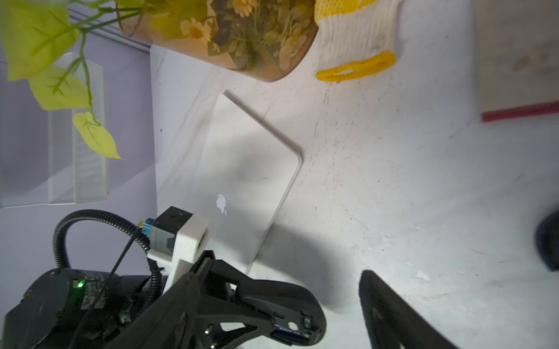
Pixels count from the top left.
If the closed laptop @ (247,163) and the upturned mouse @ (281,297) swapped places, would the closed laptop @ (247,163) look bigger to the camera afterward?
Yes

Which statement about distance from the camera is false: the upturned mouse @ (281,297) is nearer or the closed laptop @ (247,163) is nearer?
The closed laptop is nearer

